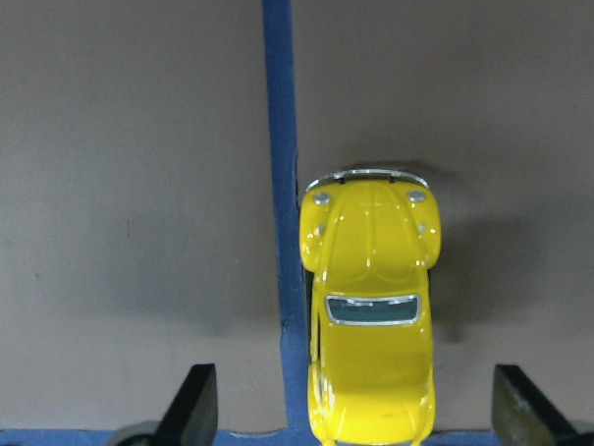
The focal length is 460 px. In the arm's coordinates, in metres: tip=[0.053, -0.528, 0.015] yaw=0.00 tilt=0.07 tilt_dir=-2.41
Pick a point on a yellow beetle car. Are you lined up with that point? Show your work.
Yellow beetle car: at (369, 232)
Going straight down, the gripper lands at: (352, 375)
Offset right in the image ≈ 0.005 m
Offset up in the image ≈ 0.053 m
Image right, in the arm's axes = (cos(yaw), sin(yaw)) = (cos(0.00), sin(0.00)) = (1.000, 0.000)
Image up, in the arm's axes = (-sin(yaw), cos(yaw)) = (0.000, 1.000)
Move = offset right · image right + offset up · image up = 0.005 · (1.000, 0.000) + 0.053 · (0.000, 1.000) = (0.005, 0.053) m
Goal = tip + move = (0.053, -0.528) + (0.005, 0.053) = (0.058, -0.475) m
Distance to move = √(0.005² + 0.053²) = 0.053 m
Lined up (within 0.02 m)? 0.053 ≥ 0.02, so no
